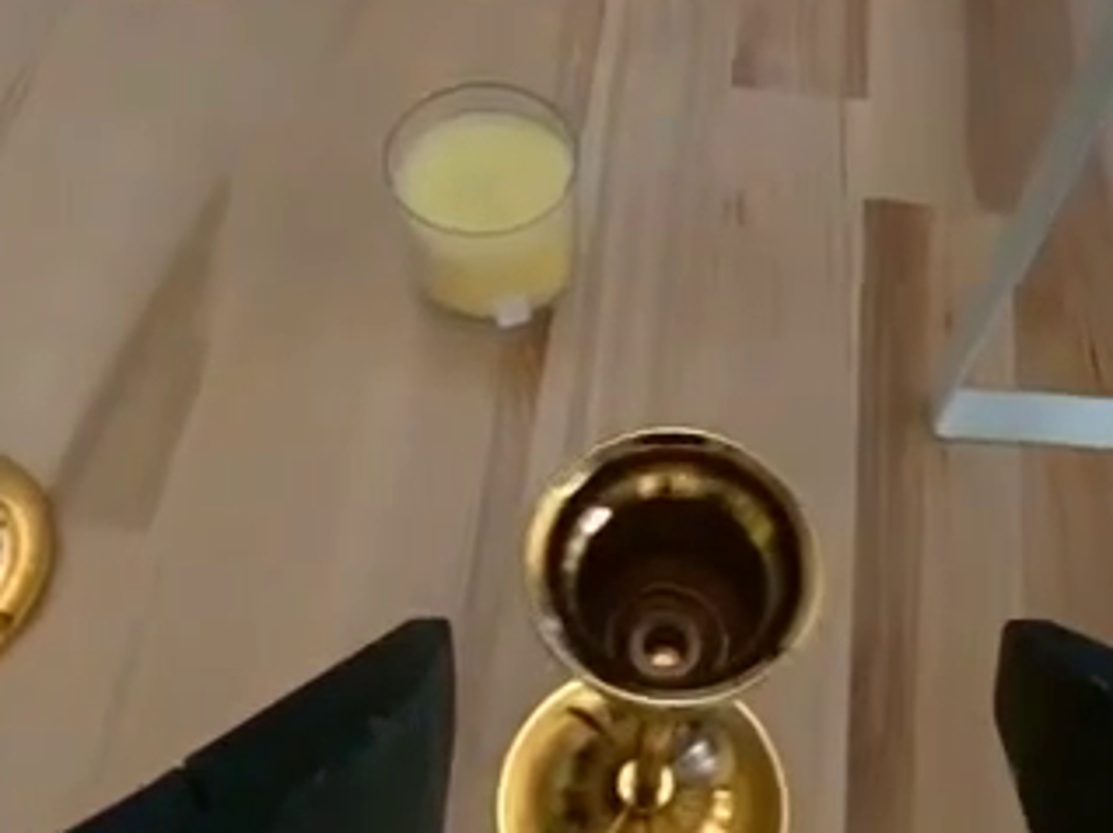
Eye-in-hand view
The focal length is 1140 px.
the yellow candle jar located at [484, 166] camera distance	30cm
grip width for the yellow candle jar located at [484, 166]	4cm
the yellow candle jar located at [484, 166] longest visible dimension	6cm
